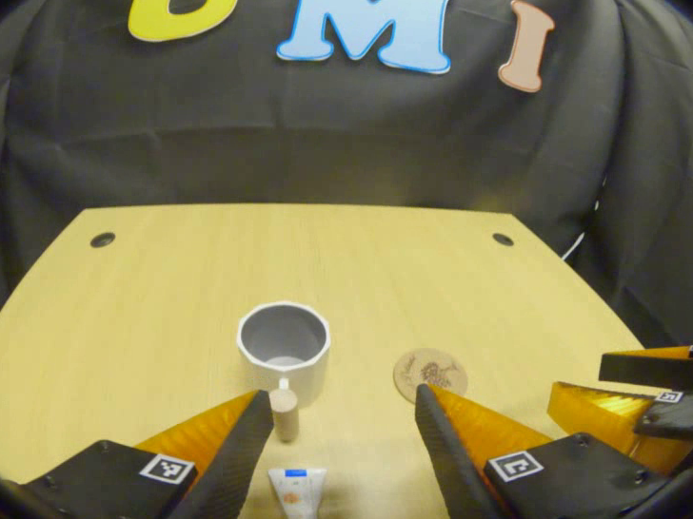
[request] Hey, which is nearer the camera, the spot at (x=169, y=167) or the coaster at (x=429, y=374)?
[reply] the coaster at (x=429, y=374)
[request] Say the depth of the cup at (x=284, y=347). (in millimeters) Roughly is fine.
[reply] 308 mm
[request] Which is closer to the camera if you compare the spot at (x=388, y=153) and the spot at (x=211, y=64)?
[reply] the spot at (x=211, y=64)
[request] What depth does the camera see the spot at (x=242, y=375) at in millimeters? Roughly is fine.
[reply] 287 mm
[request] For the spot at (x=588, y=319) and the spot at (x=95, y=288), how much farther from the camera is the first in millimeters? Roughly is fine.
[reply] 89 mm
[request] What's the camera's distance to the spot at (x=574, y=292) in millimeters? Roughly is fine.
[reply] 489 mm
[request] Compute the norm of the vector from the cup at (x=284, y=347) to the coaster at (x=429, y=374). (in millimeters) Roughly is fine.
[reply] 167 mm
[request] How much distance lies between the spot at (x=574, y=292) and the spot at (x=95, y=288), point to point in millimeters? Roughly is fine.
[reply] 843 mm
